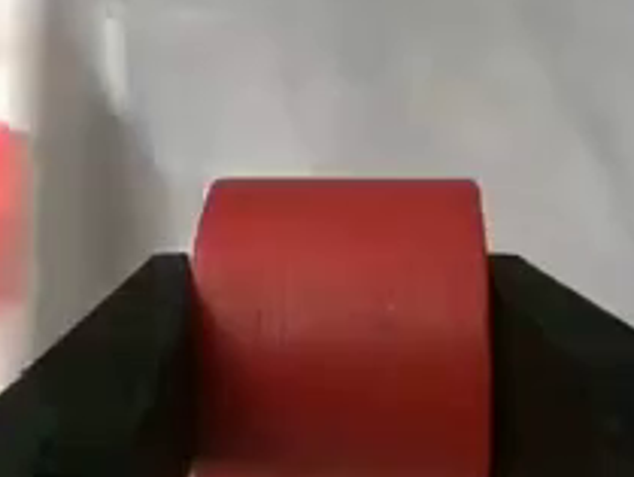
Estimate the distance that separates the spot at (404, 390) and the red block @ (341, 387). 6mm
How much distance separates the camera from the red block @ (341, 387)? 93mm
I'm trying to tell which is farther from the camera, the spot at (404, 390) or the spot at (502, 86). the spot at (502, 86)
